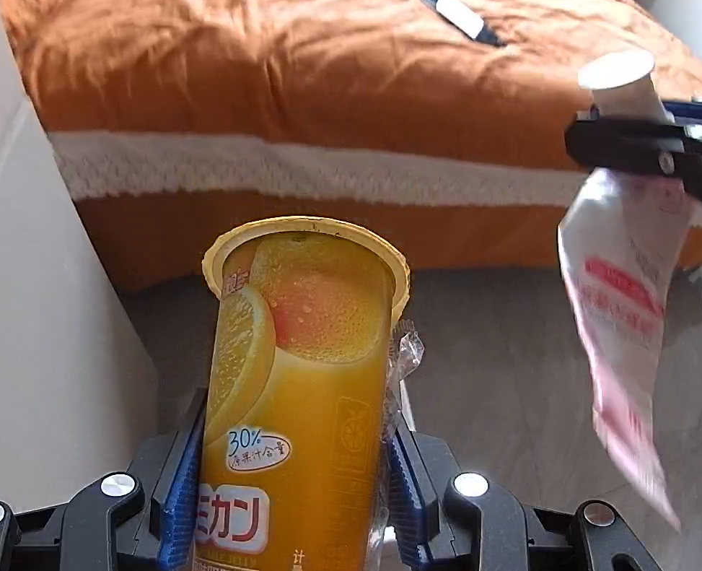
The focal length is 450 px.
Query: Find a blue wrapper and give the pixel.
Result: no blue wrapper in this image
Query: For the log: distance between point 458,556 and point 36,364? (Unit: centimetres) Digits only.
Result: 28.5
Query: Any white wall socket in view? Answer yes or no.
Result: no
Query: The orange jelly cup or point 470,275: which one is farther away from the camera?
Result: point 470,275
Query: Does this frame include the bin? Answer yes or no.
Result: no
